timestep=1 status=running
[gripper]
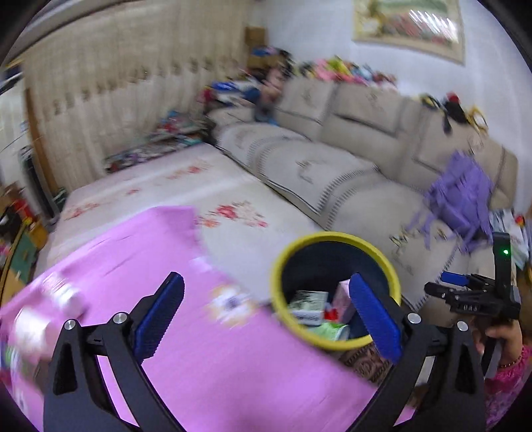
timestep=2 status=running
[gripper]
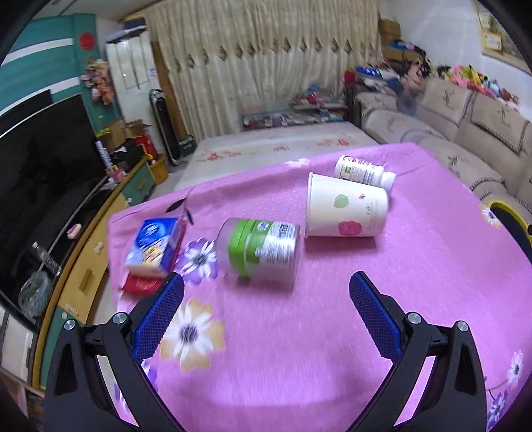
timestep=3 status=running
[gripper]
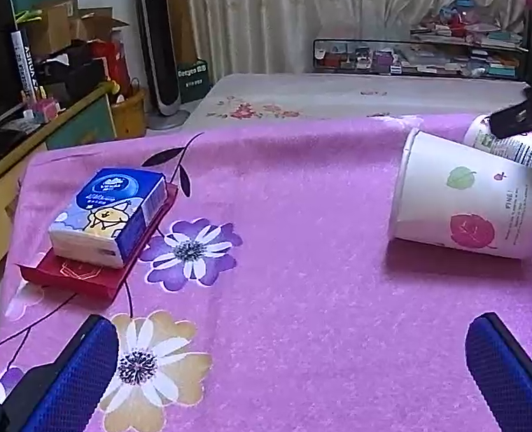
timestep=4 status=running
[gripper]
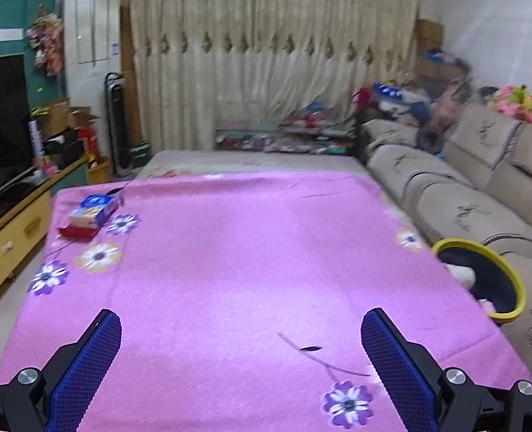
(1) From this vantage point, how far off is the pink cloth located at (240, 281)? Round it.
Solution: 14 in
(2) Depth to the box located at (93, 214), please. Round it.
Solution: 16 in
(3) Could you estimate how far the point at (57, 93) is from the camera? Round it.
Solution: 78 in
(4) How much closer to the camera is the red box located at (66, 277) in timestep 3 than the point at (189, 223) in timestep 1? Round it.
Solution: 5 in
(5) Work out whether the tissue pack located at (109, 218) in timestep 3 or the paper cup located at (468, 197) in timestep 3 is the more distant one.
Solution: the tissue pack
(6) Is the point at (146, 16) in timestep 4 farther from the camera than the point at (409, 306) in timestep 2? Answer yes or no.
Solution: yes
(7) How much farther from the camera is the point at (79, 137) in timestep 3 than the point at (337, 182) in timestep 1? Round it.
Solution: 30 in
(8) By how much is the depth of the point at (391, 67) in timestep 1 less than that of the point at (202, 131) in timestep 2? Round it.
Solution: 57 in
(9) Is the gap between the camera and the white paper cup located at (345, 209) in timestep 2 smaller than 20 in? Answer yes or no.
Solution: yes
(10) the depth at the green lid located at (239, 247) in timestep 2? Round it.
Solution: 6 in
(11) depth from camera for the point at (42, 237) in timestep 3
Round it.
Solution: 11 in
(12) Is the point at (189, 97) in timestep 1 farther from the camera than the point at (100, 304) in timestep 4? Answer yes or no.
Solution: yes
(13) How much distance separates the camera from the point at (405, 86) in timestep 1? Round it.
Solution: 40 in
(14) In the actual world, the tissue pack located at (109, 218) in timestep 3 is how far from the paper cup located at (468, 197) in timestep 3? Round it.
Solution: 8 in
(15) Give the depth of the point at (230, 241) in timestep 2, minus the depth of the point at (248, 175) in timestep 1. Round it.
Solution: -57 in
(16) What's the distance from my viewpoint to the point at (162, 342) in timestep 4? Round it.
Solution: 10 in
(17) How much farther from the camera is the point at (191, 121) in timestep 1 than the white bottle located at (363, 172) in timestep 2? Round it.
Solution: 81 in
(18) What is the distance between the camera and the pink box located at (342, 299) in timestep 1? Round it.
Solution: 15 in
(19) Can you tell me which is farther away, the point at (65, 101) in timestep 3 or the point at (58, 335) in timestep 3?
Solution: the point at (65, 101) in timestep 3
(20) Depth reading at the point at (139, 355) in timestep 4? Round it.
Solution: 9 in
